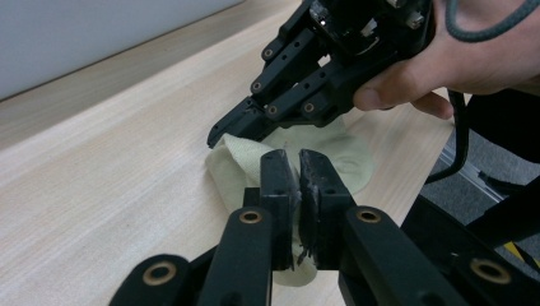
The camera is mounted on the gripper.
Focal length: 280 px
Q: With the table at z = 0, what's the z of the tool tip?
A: around 7.6 centimeters
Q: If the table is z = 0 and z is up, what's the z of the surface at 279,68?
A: around 5.9 centimeters
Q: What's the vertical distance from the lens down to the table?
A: around 17.1 centimeters
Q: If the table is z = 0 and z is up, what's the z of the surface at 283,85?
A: around 4.7 centimeters
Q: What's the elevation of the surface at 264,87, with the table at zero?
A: around 5.0 centimeters
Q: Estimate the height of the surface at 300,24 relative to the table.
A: around 7.6 centimeters
